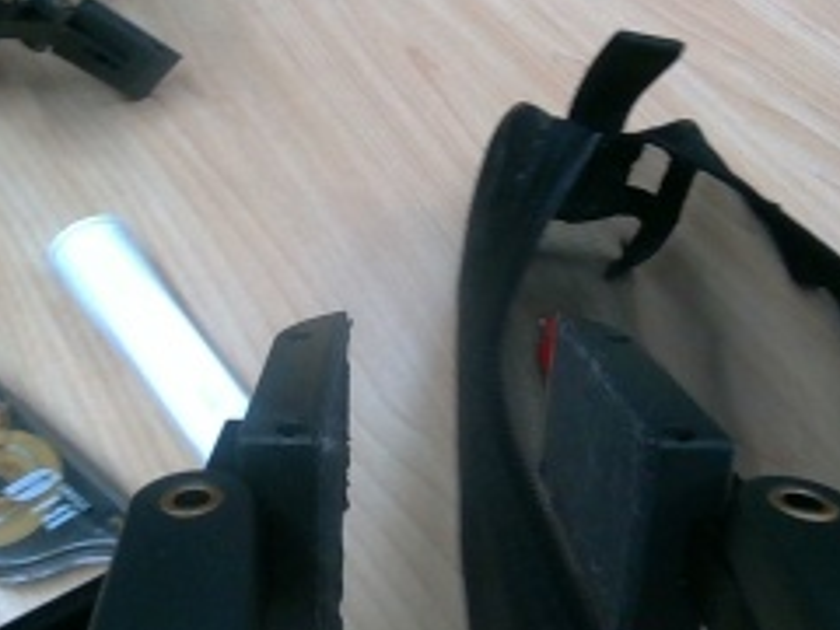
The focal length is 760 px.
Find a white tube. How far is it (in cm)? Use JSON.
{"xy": [103, 267], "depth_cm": 21.5}
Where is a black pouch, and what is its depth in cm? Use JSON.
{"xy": [624, 236], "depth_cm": 25.6}
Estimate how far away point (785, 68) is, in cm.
33.2
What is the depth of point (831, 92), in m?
0.326
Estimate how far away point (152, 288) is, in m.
0.215
